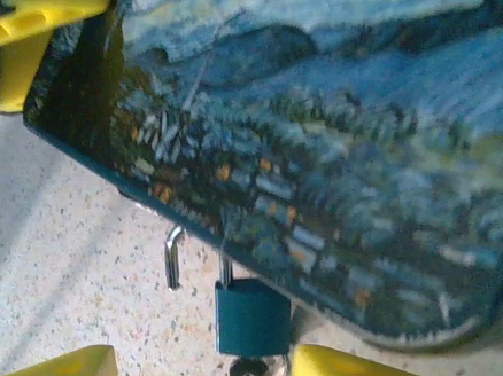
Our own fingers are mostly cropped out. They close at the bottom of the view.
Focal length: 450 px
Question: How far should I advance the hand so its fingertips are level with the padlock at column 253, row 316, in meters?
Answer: 0.046 m from the fingertips.

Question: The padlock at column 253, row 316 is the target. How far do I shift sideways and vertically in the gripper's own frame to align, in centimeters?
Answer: Shift 1.7 cm to the right and 2.6 cm down.

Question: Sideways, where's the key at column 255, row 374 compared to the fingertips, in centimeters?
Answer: Looks like 1.9 cm to the right.

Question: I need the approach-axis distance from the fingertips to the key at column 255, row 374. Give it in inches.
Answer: 1.8 in along the approach axis.

